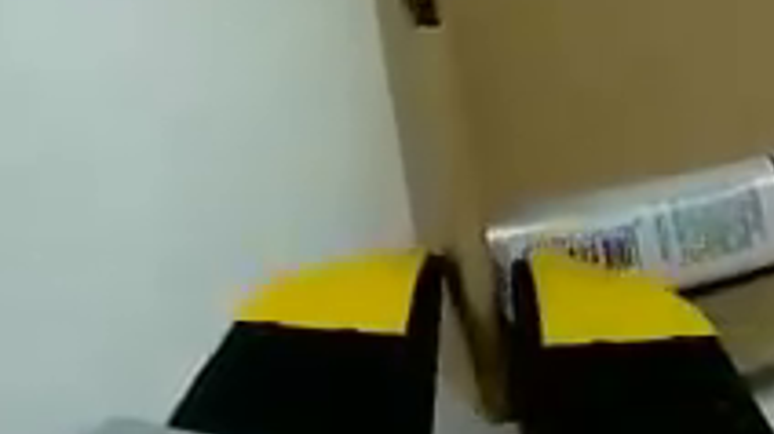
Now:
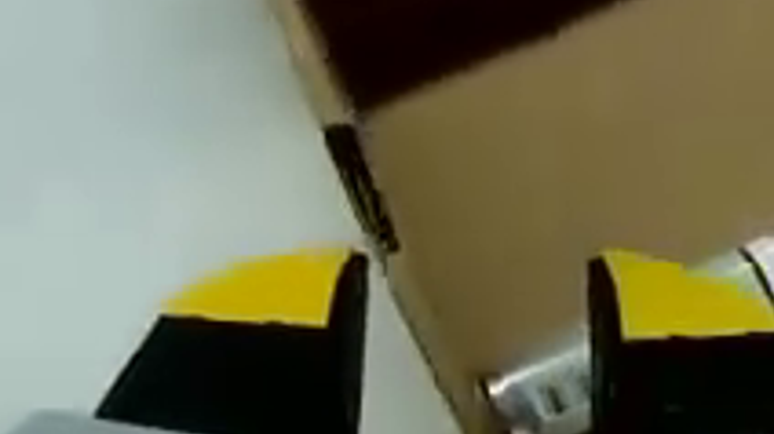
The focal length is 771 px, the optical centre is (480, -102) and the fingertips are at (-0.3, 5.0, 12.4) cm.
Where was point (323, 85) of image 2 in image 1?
out of view
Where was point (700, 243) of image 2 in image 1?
[733, 141]
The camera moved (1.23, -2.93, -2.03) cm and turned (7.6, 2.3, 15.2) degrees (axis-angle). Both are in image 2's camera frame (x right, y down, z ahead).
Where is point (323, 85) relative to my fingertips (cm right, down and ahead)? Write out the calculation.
Match in image 1: out of view, so can't triangulate
Depth ≈ 15.2 cm
Right of the camera ≈ -3.2 cm
Down from the camera ≈ 3.8 cm
Offset = (right, down, depth) - fingertips = (-3.2, 3.8, 15.2) - (-0.3, 5.0, 12.4) = (-2.9, -1.2, 2.8) cm
If I closed now, would that point be between the fingertips? no
